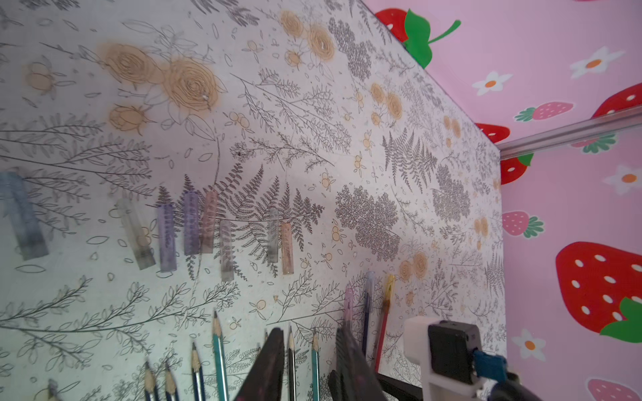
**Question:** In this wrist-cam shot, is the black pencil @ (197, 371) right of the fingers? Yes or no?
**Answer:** No

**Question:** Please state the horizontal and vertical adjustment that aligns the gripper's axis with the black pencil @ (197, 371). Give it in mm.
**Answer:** 86 millimetres to the left; 89 millimetres down

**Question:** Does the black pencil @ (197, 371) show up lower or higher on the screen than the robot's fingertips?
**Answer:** Lower

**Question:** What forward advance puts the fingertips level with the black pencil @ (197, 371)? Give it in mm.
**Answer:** 36 millimetres

